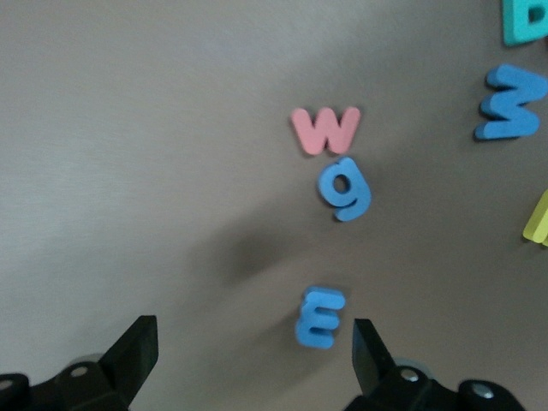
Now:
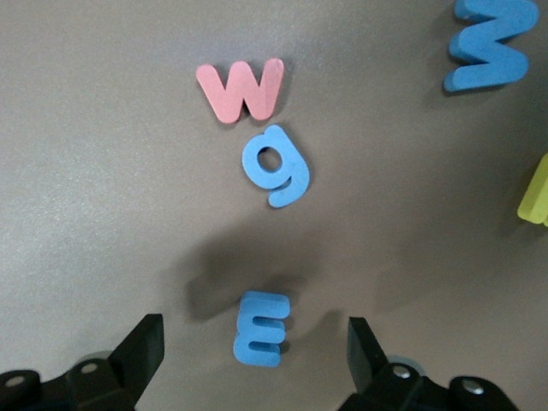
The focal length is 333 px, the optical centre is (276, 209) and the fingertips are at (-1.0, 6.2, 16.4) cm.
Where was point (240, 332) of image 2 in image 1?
[303, 319]
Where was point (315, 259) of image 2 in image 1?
[367, 263]
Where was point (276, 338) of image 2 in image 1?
[331, 325]
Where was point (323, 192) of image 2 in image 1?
[378, 211]
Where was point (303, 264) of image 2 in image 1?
[357, 266]
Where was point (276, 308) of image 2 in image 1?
[333, 301]
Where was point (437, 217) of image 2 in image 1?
[462, 235]
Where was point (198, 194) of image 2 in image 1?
[278, 207]
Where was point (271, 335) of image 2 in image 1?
[327, 322]
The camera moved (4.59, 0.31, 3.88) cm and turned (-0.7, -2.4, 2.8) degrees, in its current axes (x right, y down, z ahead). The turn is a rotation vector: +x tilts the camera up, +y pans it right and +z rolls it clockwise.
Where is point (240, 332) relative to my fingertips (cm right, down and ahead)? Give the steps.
In image 1: (303, 319)
Lens distortion: small
With the camera's turn undone = (303, 319) rotated by (0.7, 2.4, -2.8) degrees = (322, 313)
Disparity in x = 322 − 240 = 82 px
Pixels from centre = 322 − 276 = 46 px
Depth = (focal length × move right − pixels from centre × move ahead) / disparity = (333 × 4.59 − 46 × 3.88) / 82 = (1528.47 − 178.48) / 82 = 1349.99 / 82 = 16.5 cm
Right of the camera = (x − centre x) × depth / focal length = (240 − 276) × 16.5 / 333 = -1.8 cm
Down from the camera = (y − centre y) × depth / focal length = (332 − 209) × 16.5 / 333 = 6.1 cm
Offset = (right, down, depth) − fingertips = (-1.8, 6.1, 16.5) − (-1.0, 6.2, 16.4) = (-0.8, -0.1, 0.1) cm
Would the fingertips close on that exact spot? yes
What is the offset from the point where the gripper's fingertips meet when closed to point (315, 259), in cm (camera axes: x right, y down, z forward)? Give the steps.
In image 1: (367, 263)
Lens distortion: small
With the camera's turn undone = (367, 263) rotated by (0.7, 2.4, -2.8) degrees = (384, 255)
Disparity in x = 384 − 315 = 69 px
Pixels from centre = 384 − 276 = 108 px
Depth = (focal length × move right − pixels from centre × move ahead) / disparity = (333 × 4.59 − 108 × 3.88) / 69 = (1528.47 − 419.04) / 69 = 1109.43 / 69 = 16.1 cm
Right of the camera = (x − centre x) × depth / focal length = (315 − 276) × 16.1 / 333 = 1.9 cm
Down from the camera = (y − centre y) × depth / focal length = (259 − 209) × 16.1 / 333 = 2.4 cm
Offset = (right, down, depth) − fingertips = (1.9, 2.4, 16.1) − (-1.0, 6.2, 16.4) = (2.9, -3.8, -0.3) cm
Would the fingertips close on that exact spot? no
